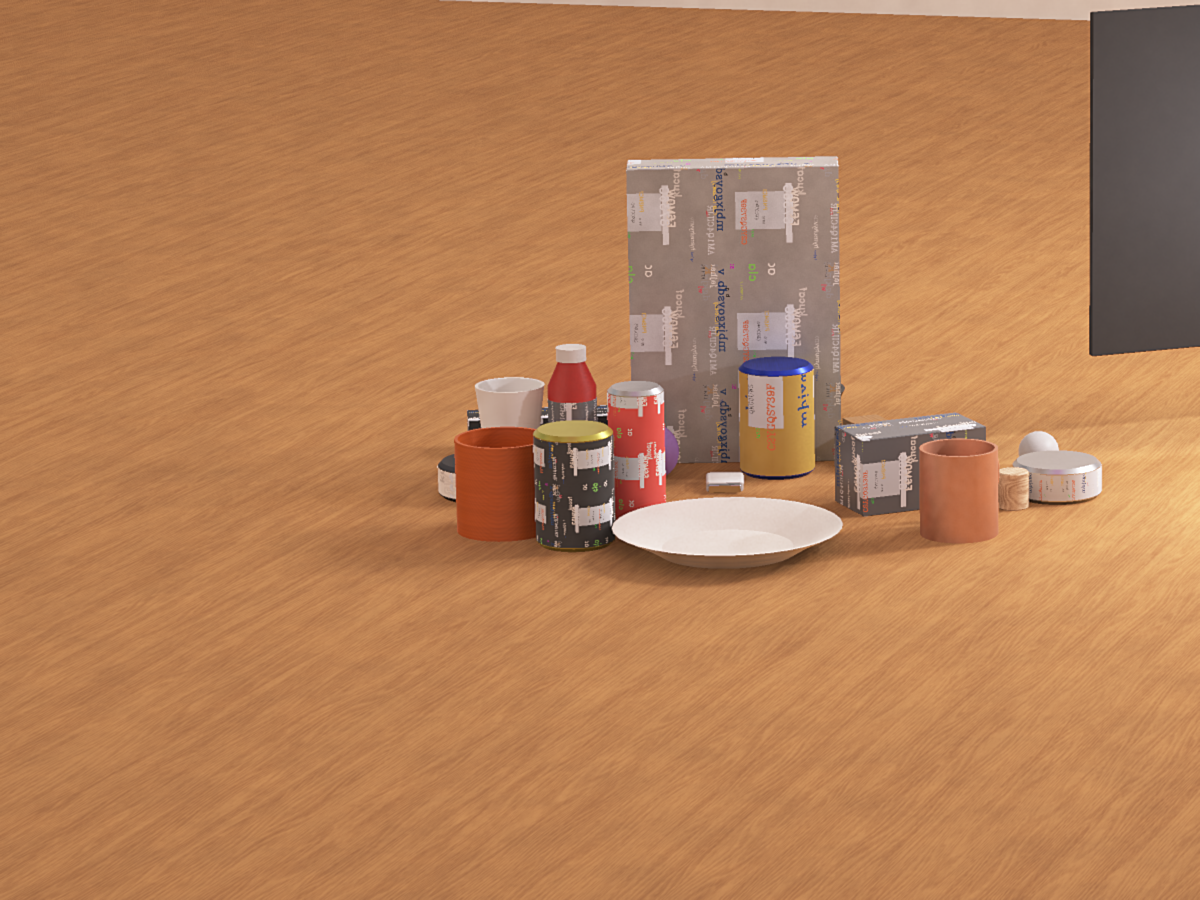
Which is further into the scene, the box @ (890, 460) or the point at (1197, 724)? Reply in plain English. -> Between the box @ (890, 460) and the point at (1197, 724), the one lying at greater depth is the box @ (890, 460).
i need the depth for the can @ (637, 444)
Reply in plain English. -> From where the picture was taken, the can @ (637, 444) is about 3.91 metres away.
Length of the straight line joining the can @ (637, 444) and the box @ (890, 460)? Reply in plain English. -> The can @ (637, 444) and the box @ (890, 460) are 0.25 metres apart.
